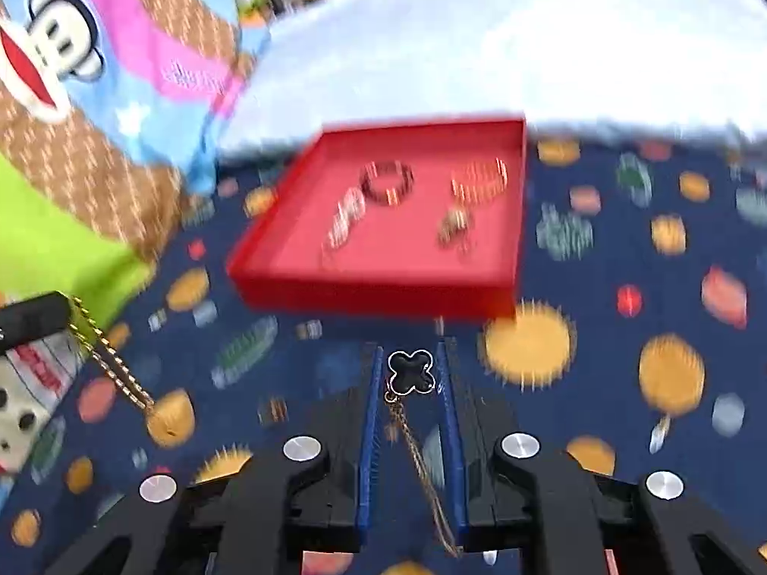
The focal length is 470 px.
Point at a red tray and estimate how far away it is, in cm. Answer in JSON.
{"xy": [447, 288], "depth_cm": 32.9}
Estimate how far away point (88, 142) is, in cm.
50.4
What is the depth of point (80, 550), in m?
0.04
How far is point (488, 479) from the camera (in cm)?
7.2
